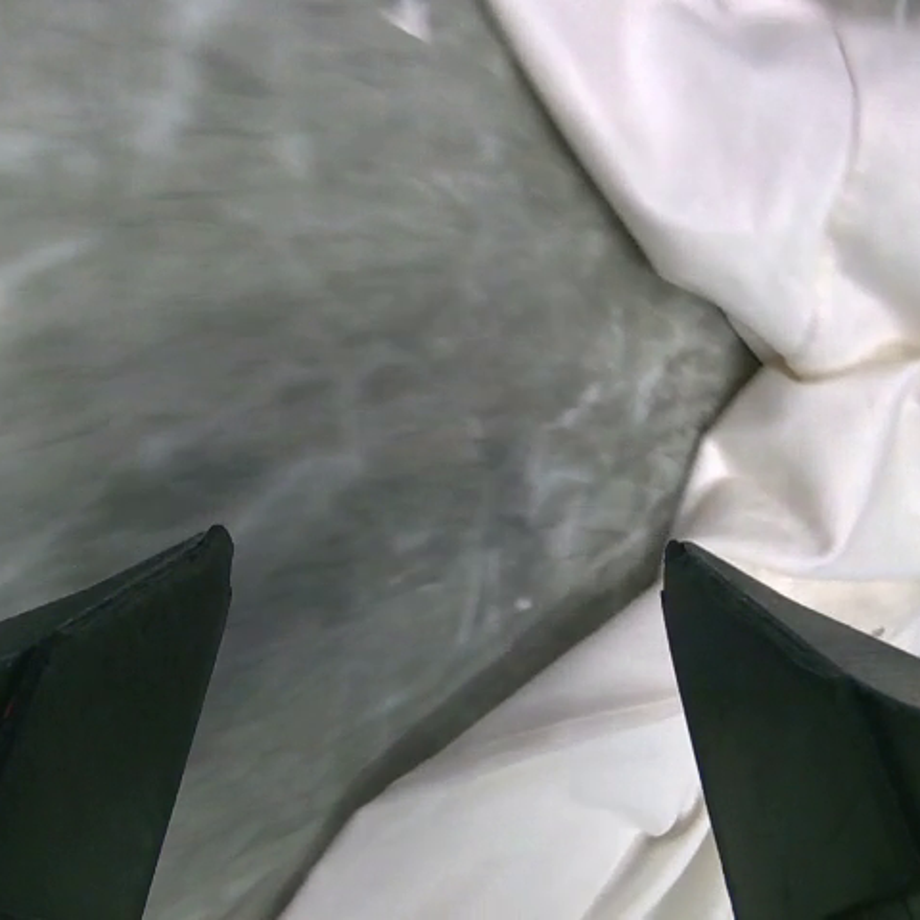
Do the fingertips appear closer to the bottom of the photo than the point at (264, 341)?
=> Yes.
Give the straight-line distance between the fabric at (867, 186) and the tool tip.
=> About 14.5 centimeters from the fabric at (867, 186).
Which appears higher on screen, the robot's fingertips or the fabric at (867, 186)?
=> The fabric at (867, 186) is higher in the camera image.
